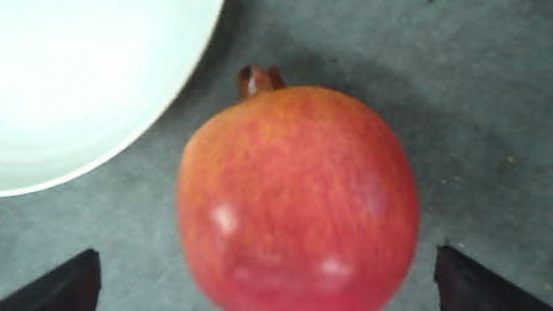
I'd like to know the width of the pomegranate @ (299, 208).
About 7.5 centimeters
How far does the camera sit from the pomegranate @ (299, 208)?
About 14.5 centimeters
